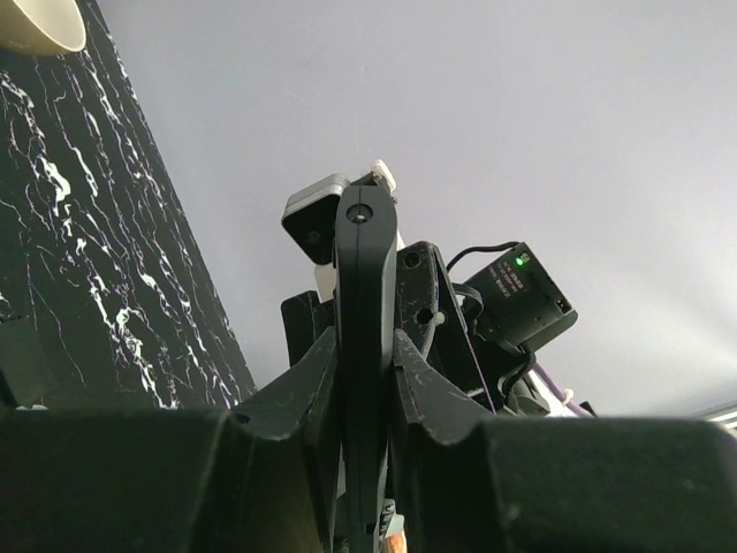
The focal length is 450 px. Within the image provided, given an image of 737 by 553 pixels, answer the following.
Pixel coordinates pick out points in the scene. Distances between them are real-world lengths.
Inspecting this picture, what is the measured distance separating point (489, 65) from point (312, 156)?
0.316 meters

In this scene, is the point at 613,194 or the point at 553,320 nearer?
the point at 553,320

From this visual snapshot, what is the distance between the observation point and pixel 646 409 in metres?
0.828

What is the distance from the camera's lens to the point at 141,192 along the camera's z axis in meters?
0.561

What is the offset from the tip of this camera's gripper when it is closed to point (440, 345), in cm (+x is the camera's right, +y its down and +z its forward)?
(3.6, 1.2, 7.1)

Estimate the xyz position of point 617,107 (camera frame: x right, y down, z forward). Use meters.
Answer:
(0.399, -0.279, 0.716)

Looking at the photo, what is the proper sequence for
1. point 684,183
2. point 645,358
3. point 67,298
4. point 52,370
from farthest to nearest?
1. point 645,358
2. point 684,183
3. point 67,298
4. point 52,370

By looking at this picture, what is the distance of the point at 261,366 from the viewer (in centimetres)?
79.3

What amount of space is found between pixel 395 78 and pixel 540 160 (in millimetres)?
270

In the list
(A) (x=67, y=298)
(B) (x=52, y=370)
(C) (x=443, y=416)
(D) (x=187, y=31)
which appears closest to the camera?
(C) (x=443, y=416)

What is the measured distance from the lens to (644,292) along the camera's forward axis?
2.559 ft

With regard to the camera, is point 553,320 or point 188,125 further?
point 188,125

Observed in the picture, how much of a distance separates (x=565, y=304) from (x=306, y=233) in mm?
167

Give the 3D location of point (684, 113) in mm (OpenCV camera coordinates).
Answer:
(508, -270, 717)

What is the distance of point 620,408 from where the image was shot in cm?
82.6

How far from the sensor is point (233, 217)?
742mm

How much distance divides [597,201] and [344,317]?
2.529 feet

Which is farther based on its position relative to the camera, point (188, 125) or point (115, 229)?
point (188, 125)

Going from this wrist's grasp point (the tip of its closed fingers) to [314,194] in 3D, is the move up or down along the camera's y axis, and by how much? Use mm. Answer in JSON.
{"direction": "up", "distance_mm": 68}

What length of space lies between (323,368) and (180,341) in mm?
482

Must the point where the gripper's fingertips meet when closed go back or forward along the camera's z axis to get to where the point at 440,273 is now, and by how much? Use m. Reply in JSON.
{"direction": "forward", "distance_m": 0.076}

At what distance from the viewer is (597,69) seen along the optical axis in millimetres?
704

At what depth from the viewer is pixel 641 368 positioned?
0.810m

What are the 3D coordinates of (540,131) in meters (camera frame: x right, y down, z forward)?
(0.276, -0.241, 0.724)

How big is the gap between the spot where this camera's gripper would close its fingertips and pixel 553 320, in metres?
0.187

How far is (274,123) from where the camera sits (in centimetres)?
71.9

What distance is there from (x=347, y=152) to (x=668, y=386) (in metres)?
0.718
